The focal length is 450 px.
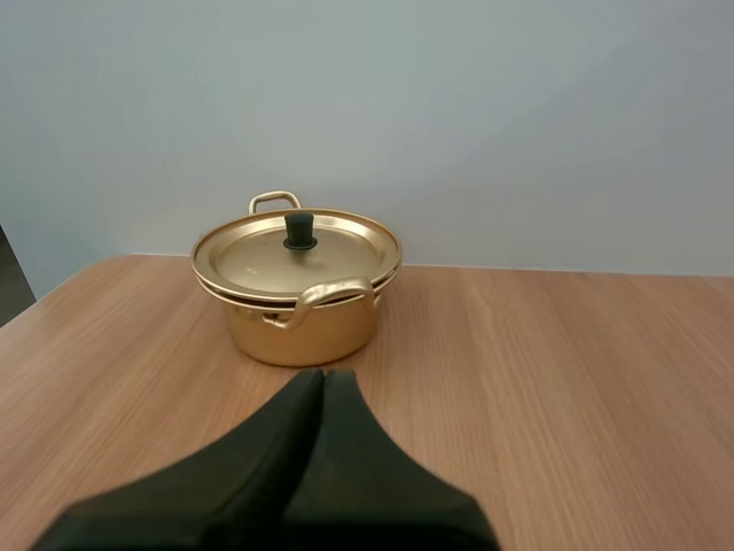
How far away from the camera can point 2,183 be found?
1.609 feet

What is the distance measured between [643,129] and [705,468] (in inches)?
11.92

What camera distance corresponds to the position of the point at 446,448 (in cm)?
28.4

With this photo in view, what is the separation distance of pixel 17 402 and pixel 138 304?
0.436 ft

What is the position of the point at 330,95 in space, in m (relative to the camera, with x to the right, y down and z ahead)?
(-0.042, -0.170, 0.423)

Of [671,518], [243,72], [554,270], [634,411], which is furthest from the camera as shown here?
[554,270]

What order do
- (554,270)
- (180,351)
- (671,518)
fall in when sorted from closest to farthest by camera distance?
(671,518) → (180,351) → (554,270)

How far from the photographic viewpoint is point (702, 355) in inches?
14.52

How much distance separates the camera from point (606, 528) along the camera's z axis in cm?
23.7

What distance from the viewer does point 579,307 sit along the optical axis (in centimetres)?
43.3

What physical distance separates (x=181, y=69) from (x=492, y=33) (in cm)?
28.7

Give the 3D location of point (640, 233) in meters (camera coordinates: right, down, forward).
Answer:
(0.284, -0.044, 0.473)

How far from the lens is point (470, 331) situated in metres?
0.398

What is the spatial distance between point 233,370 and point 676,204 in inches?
18.07

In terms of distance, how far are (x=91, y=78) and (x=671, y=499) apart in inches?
22.58

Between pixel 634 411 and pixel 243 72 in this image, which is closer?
pixel 634 411

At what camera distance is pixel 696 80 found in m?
0.398

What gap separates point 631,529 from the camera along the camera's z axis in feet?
0.776

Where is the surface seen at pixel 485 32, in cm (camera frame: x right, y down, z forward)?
(9.7, -21.2, 38.8)

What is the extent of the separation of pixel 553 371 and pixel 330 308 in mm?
183

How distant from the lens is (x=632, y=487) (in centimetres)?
25.9

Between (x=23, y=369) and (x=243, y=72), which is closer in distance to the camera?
(x=23, y=369)

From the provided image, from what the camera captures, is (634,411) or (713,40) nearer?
(634,411)
